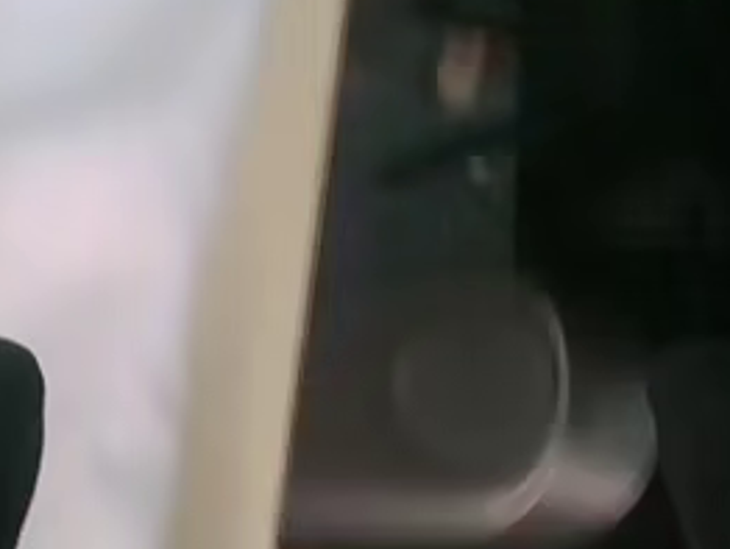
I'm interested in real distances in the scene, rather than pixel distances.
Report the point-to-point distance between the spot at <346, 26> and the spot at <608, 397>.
About 163 millimeters.
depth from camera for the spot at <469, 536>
About 347 millimeters.
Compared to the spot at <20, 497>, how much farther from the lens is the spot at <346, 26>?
About 140 millimeters.
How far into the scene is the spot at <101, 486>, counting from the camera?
About 174 millimeters.
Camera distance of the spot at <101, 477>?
About 174 millimeters.
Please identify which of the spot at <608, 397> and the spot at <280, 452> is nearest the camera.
The spot at <280, 452>.
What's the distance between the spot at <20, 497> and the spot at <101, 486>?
About 87 millimeters.
